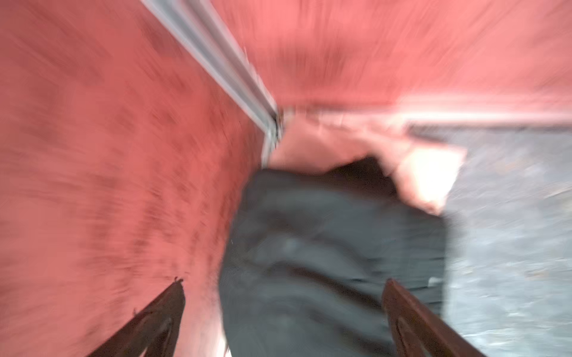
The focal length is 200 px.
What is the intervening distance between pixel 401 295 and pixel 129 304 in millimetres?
252

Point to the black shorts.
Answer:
(334,247)

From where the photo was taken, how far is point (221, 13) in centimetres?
22.5

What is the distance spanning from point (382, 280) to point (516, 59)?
0.861 ft

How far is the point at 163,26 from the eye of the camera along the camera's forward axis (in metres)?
0.214

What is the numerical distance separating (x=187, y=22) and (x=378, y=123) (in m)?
0.298

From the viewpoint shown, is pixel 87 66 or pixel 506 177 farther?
pixel 506 177

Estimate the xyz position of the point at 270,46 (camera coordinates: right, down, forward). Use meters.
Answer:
(-0.016, -0.157, 0.258)

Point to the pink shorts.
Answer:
(427, 176)

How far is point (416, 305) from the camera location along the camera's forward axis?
0.075 metres

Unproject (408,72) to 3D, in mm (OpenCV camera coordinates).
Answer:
(160, -125, 256)

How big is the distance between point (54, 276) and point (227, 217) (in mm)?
208

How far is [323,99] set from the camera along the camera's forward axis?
0.350 meters

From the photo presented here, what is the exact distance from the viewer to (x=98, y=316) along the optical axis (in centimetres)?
18.1

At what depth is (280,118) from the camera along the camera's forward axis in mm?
417

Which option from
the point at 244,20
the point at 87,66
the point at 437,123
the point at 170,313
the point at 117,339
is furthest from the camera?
the point at 437,123

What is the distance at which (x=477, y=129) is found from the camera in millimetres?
286

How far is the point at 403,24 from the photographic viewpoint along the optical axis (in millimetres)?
198

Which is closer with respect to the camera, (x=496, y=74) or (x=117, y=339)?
(x=117, y=339)
